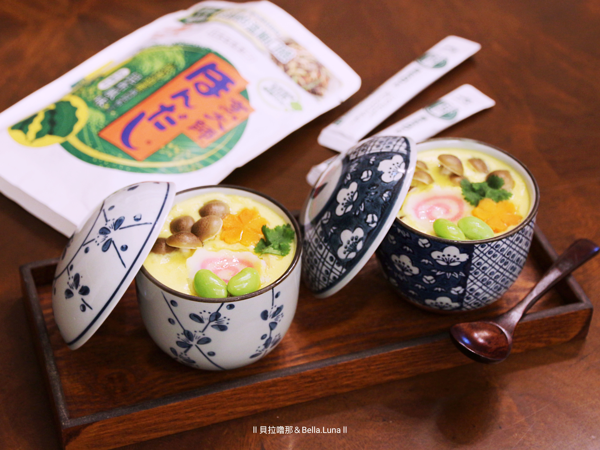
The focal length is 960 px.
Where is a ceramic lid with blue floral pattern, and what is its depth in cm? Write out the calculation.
Location: (106, 257)
Endpoints: (60, 333), (154, 182)
Size in pixels = √((154 - 60)² + (333 - 182)²) = 178 px
True size ≈ 8.3 cm
Depth = focal length · true size / size in pixels = 960 · 8.3 / 178 = 44.8 cm
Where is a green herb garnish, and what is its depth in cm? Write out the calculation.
Location: (484, 190)
Endpoints: (462, 191), (512, 194)
Size in pixels = √((512 - 462)² + (194 - 191)²) = 50 px
True size ≈ 2.6 cm
Depth = focal length · true size / size in pixels = 960 · 2.6 / 50 = 49.9 cm
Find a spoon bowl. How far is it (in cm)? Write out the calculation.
Location: (482, 341)
Endpoints: (450, 331), (510, 349)
Size in pixels = √((510 - 450)² + (349 - 331)²) = 63 px
True size ≈ 3.1 cm
Depth = focal length · true size / size in pixels = 960 · 3.1 / 63 = 47.2 cm
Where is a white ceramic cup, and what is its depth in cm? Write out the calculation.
Location: (225, 316)
Endpoints: (164, 350), (301, 249)
Size in pixels = √((301 - 164)² + (350 - 249)²) = 170 px
True size ≈ 8.1 cm
Depth = focal length · true size / size in pixels = 960 · 8.1 / 170 = 45.7 cm
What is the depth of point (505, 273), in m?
0.489
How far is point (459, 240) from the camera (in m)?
0.466
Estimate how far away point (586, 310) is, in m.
0.509
